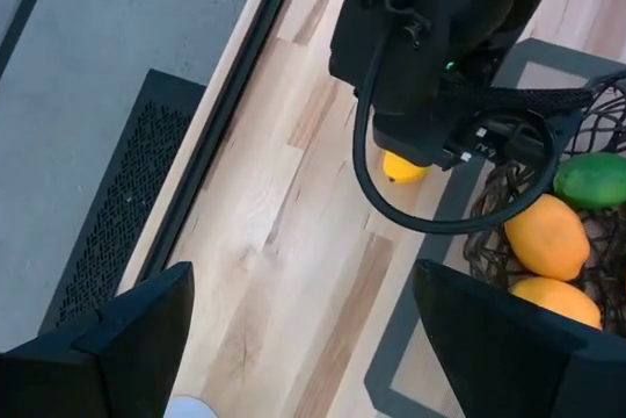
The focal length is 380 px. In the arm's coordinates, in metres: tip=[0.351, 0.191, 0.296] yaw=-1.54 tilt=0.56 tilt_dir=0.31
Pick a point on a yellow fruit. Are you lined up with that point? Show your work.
Yellow fruit: at (545, 232)
Spot straight below the gripper: (328, 281)
Offset right in the image ≈ 0.186 m
Offset up in the image ≈ 0.039 m
Image right, in the arm's axes = (cos(yaw), sin(yaw)) = (cos(-1.54), sin(-1.54)) = (0.031, -1.000)
Image up, in the arm's axes = (-sin(yaw), cos(yaw)) = (1.000, 0.031)
Move = offset right × image right + offset up × image up = 0.186 × (0.031, -1.000) + 0.039 × (1.000, 0.031) = (0.045, -0.185) m
New position = tip + move = (0.351, 0.191) + (0.045, -0.185) = (0.396, 0.006) m
Distance to move = √(0.045² + (-0.185)²) = 0.190 m
Lined up (within 0.02 m)? 0.190 ≥ 0.02, so no
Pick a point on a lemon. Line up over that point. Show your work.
Lemon: at (402, 172)
Spot straight below the gripper: (328, 281)
Offset right in the image ≈ 0.076 m
Offset up in the image ≈ 0.106 m
Image right, in the arm's axes = (cos(yaw), sin(yaw)) = (cos(-1.54), sin(-1.54)) = (0.031, -1.000)
Image up, in the arm's axes = (-sin(yaw), cos(yaw)) = (1.000, 0.031)
Move = offset right × image right + offset up × image up = 0.076 × (0.031, -1.000) + 0.106 × (1.000, 0.031) = (0.108, -0.073) m
New position = tip + move = (0.351, 0.191) + (0.108, -0.073) = (0.459, 0.118) m
Distance to move = √(0.108² + (-0.073)²) = 0.130 m
Lined up to begin with (within 0.02 m)? 0.130 ≥ 0.02, so no
